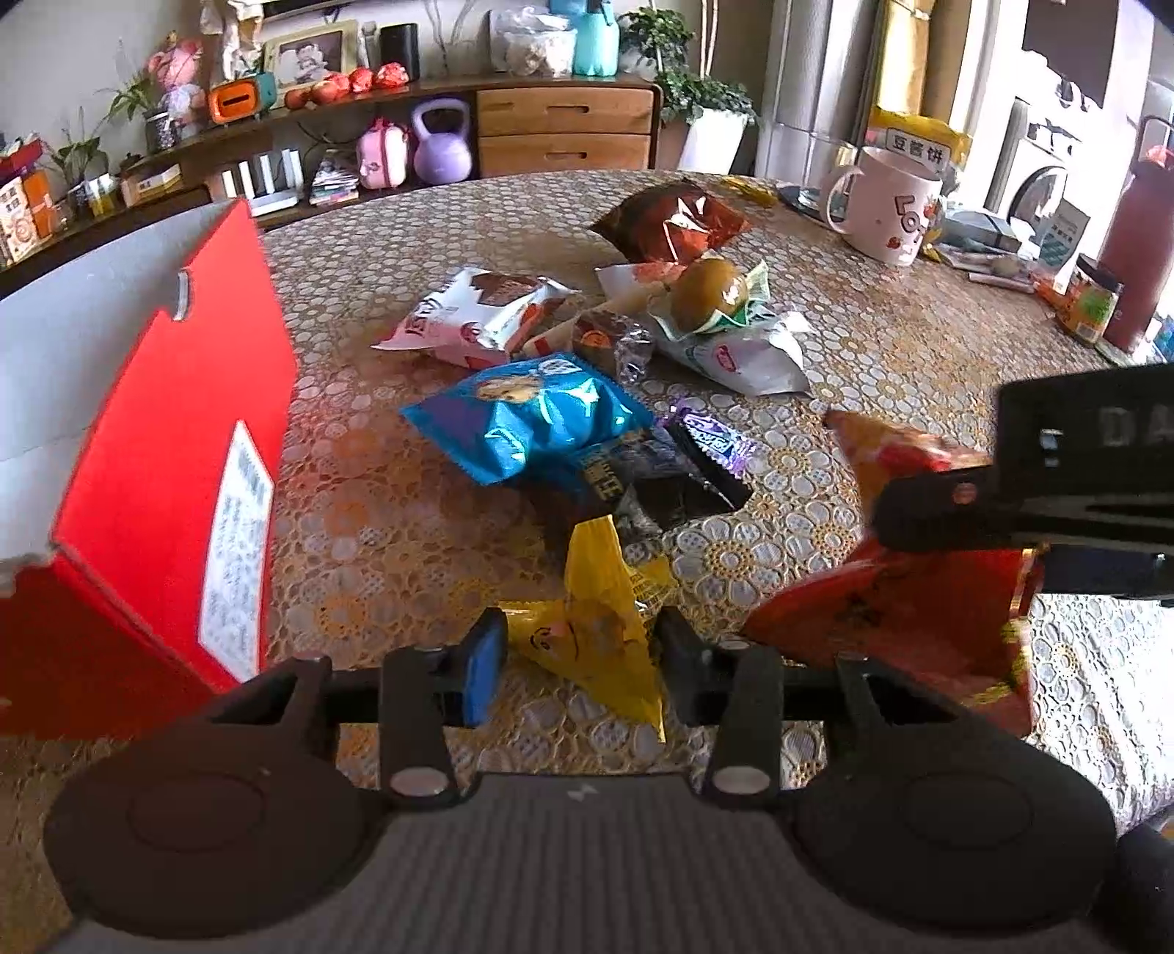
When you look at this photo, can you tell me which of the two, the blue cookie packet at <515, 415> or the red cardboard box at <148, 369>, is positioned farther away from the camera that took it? The blue cookie packet
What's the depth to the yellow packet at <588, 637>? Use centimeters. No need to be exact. 14 centimeters
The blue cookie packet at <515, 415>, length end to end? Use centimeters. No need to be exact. 8 centimeters
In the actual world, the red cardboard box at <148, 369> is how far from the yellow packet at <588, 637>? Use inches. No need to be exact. 6 inches
